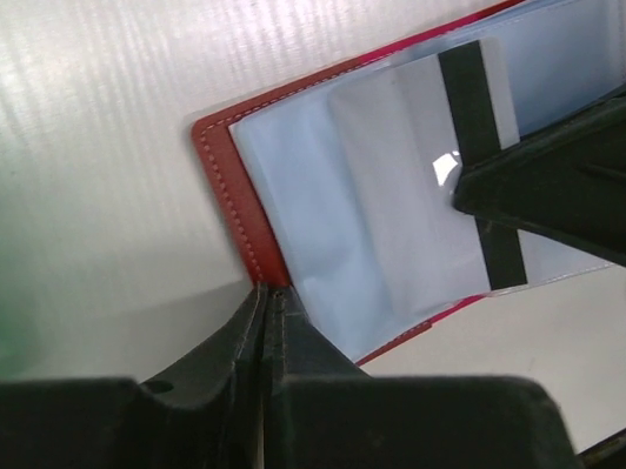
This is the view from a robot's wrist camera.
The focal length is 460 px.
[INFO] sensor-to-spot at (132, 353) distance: 14.3cm.
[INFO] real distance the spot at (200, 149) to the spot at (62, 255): 5.0cm.
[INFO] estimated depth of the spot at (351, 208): 15.4cm.
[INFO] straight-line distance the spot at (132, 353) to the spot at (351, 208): 8.5cm.
